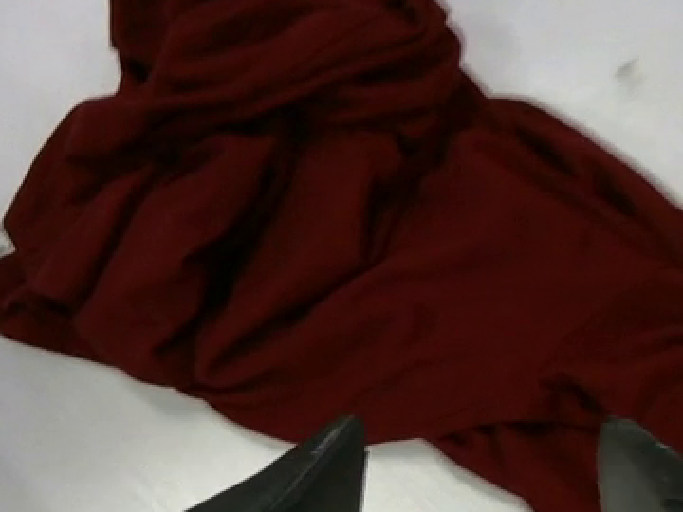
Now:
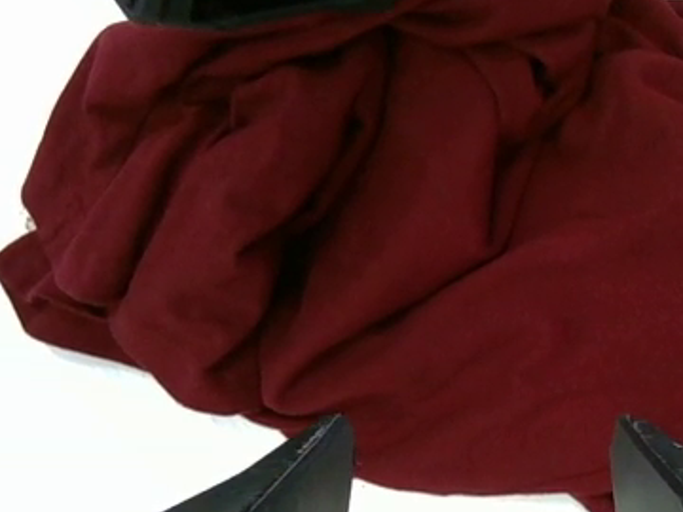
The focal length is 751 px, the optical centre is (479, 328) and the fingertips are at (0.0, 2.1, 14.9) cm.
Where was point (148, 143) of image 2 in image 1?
[113, 185]
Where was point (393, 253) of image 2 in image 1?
[297, 264]
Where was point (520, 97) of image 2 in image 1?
[388, 158]
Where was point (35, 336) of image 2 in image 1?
[4, 335]
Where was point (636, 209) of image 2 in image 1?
[468, 234]
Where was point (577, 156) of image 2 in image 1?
[429, 199]
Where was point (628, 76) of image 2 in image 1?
[463, 146]
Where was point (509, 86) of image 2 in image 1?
[379, 150]
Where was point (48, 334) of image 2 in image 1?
[17, 333]
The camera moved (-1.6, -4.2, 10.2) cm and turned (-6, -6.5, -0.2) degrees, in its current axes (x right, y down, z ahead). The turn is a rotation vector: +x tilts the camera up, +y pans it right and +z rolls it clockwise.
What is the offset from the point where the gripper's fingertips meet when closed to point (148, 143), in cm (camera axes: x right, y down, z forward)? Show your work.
Same point in image 1: (113, 185)
Lens distortion: small
Corrected for the turn = (113, 185) rotated by (6, 6.5, 0.2) degrees = (206, 109)
Shift in x = 206 − 148 = 58 px
Pixels from centre = 206 − 479 = -273 px
Depth = (focal length × move right − pixels from centre × move ahead) / shift = (751 × (-1.6) − (-273) × 10.2) / 58 = (-1201.6 − (-2784.6)) / 58 = 1583 / 58 = 27.3 cm
Right of the camera ≈ -12.1 cm
Down from the camera ≈ -6.8 cm
From the fingertips = (right, down, depth) − fingertips = (-12.1, -6.8, 27.3) − (0.0, 2.1, 14.9) = (-12.1, -8.9, 12.4) cm
Would the fingertips close on that exact spot? no
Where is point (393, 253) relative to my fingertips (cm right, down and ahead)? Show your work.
Same point in image 1: (297, 264)
Lens distortion: small
Corrected for the turn = (297, 264) rotated by (6, 6.5, 0.2) degrees = (384, 185)
Shift in y = 185 − 253 = -68 px
Pixels from centre = 185 − 328 = -143 px
Depth = (focal length × move down − pixels from centre × move ahead) / shift = (751 × (-4.2) − (-143) × 10.2) / (-68) = (-3154.2 − (-1458.6)) / (-68) = -1695.6 / (-68) = 24.9 cm
Right of the camera = (x − centre x) × depth / focal length = (393 − 479) × 24.9 / 751 = -2.9 cm
Down from the camera = (y − centre y) × depth / focal length = (253 − 328) × 24.9 / 751 = -2.5 cm
From the fingertips = (right, down, depth) − fingertips = (-2.9, -2.5, 24.9) − (0.0, 2.1, 14.9) = (-2.9, -4.6, 10.0) cm
Would the fingertips close on that exact spot? no
